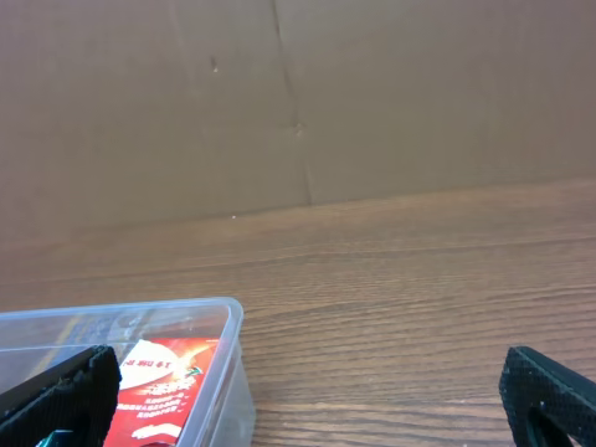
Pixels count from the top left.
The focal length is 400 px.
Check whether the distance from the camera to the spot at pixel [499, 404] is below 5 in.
no

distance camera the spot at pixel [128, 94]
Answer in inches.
Close to 24.3 in.

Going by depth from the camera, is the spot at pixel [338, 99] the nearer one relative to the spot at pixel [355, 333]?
no

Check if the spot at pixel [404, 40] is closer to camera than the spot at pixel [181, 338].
no

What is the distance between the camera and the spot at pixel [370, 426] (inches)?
I'd say 11.1 in.

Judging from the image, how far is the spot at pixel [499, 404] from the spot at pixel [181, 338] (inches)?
It's about 9.3 in.

